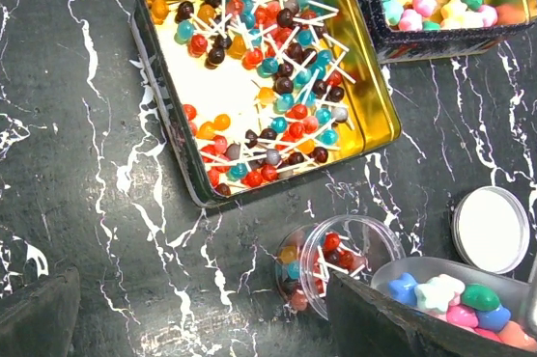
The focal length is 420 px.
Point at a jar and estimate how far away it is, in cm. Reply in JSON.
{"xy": [350, 244], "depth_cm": 37.0}
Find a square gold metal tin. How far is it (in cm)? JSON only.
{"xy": [373, 115], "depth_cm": 34.9}
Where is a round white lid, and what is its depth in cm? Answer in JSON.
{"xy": [490, 223], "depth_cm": 40.7}
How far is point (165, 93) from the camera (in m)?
0.31
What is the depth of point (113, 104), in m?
0.33
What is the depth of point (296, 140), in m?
0.35
